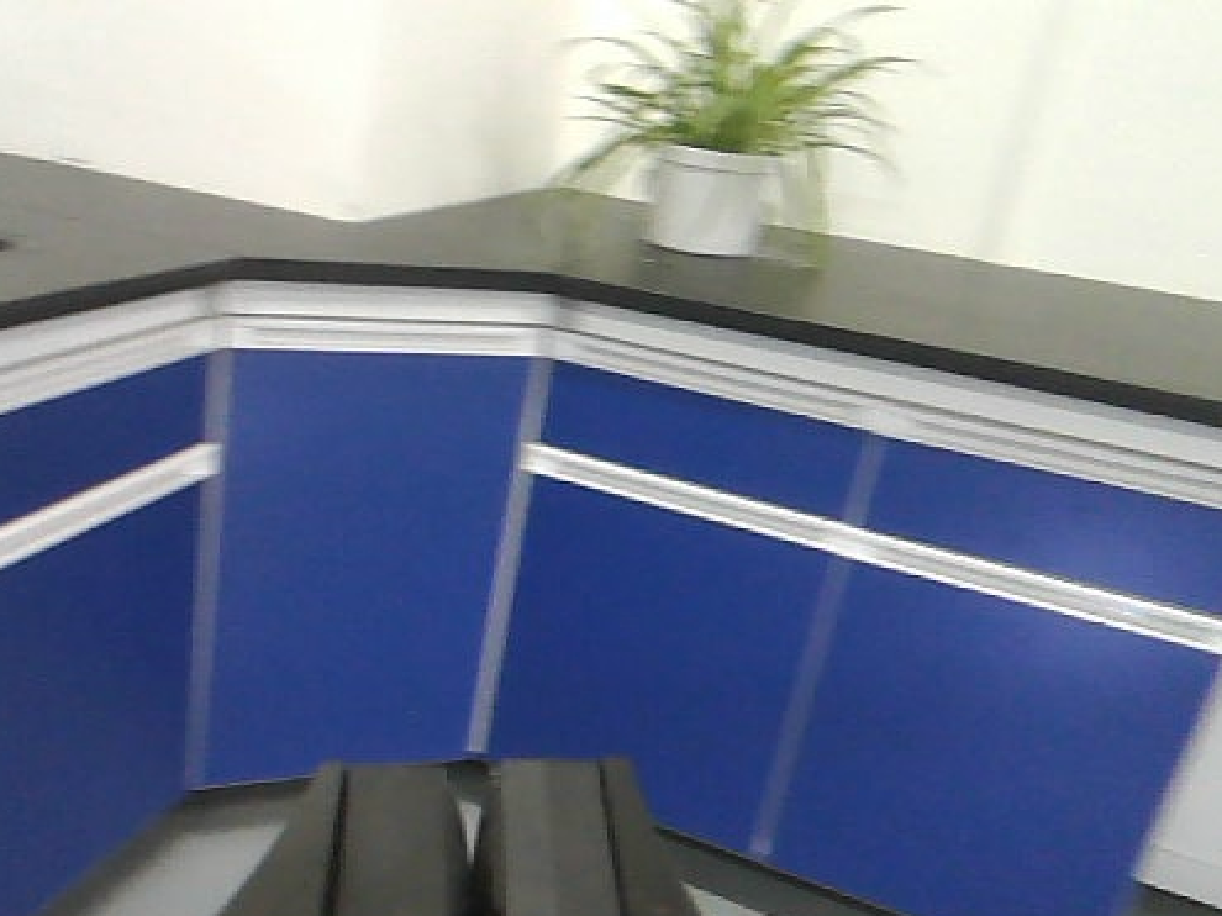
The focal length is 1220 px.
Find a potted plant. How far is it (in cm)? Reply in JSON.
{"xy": [734, 99], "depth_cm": 155.2}
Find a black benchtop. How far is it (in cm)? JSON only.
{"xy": [1062, 351], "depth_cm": 128.0}
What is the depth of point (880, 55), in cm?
181.2
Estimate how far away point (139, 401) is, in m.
1.196
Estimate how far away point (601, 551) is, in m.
1.488
